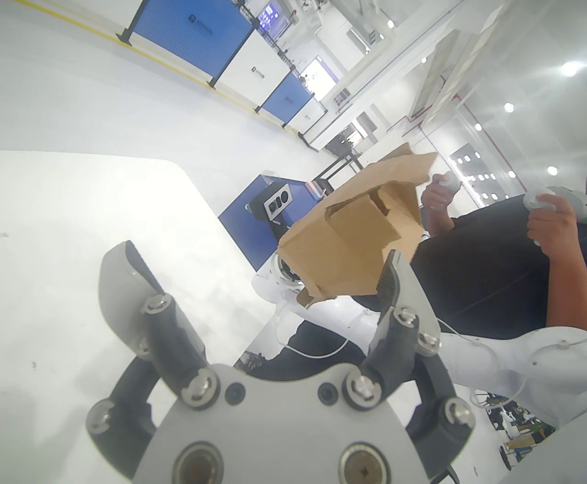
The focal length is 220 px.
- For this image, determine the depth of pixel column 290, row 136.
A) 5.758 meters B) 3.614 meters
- A
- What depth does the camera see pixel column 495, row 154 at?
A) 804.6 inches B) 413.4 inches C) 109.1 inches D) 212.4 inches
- D
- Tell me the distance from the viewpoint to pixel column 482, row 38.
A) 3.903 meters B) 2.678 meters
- A
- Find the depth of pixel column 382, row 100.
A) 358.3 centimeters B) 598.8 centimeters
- B
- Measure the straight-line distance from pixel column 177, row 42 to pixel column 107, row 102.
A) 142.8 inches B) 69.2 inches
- B
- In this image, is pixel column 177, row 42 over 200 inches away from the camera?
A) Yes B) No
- B
